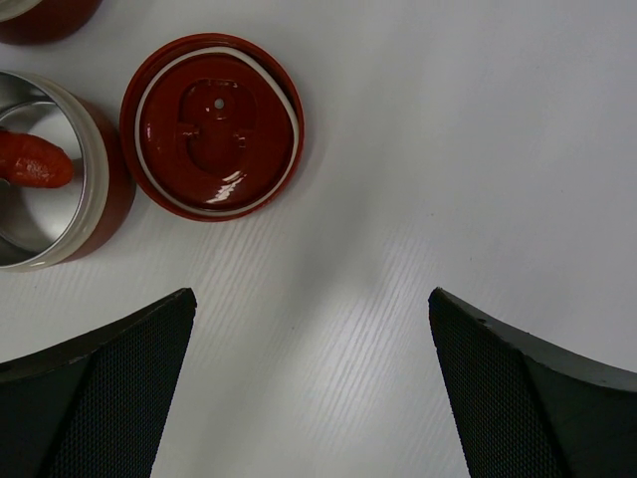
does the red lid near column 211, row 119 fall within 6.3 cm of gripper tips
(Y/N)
N
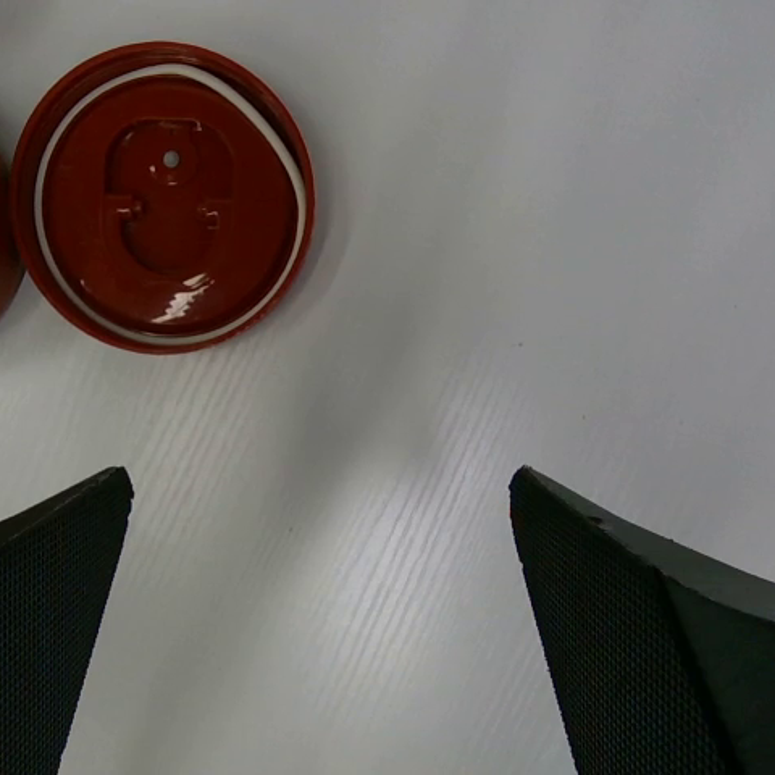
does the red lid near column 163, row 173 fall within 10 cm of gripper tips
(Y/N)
N
